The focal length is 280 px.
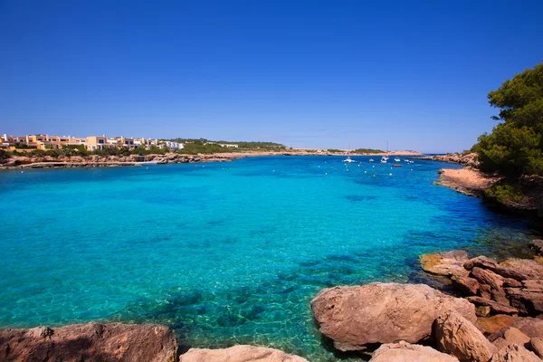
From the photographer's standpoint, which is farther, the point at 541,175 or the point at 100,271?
the point at 541,175

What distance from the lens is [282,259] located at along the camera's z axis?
15.1 meters

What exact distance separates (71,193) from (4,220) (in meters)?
15.6

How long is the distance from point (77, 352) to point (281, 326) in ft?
18.3

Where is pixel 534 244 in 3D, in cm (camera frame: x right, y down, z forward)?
(1413, 343, 1512)

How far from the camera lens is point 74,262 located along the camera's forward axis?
1475 centimetres

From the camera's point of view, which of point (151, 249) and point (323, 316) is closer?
point (323, 316)

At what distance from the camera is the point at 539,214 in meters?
20.3

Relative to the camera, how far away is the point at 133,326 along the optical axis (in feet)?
25.6

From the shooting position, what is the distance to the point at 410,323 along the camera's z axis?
7918 millimetres

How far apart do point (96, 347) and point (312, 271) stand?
29.6ft

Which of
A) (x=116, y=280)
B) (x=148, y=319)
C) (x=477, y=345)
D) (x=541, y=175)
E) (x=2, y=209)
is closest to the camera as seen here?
(x=477, y=345)

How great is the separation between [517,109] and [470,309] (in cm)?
2456

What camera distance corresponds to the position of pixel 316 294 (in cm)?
1115

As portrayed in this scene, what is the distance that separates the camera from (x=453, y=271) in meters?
12.5

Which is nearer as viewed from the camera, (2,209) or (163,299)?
(163,299)

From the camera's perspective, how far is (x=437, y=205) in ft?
93.8

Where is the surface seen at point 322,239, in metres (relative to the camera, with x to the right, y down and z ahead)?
(3.36, 3.83, 18.47)

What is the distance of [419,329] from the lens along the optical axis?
7.86m

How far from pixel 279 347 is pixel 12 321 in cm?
911

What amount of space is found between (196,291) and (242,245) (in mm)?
6014

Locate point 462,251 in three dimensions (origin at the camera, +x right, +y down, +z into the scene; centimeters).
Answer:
(997, 366, 1466)

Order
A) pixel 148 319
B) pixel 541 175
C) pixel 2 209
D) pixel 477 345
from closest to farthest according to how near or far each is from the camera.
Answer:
pixel 477 345 → pixel 148 319 → pixel 541 175 → pixel 2 209
